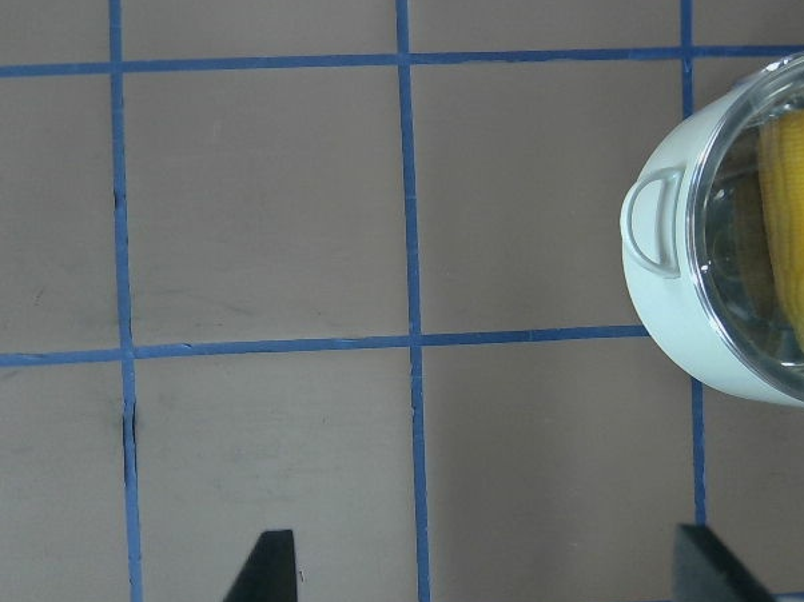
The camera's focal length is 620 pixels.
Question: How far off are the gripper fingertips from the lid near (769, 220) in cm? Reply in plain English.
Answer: The gap from the gripper tips to the lid near (769, 220) is around 40.2 cm.

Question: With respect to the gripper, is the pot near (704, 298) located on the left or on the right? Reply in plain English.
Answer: Horizontally, the pot near (704, 298) is offset from the gripper to the right.

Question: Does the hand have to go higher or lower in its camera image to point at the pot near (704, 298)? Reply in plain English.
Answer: In my own camera frame, to point at the pot near (704, 298) I have to go up.

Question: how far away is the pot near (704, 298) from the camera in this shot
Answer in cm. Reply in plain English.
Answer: In camera coordinates, the pot near (704, 298) has a depth of 39.4 cm.

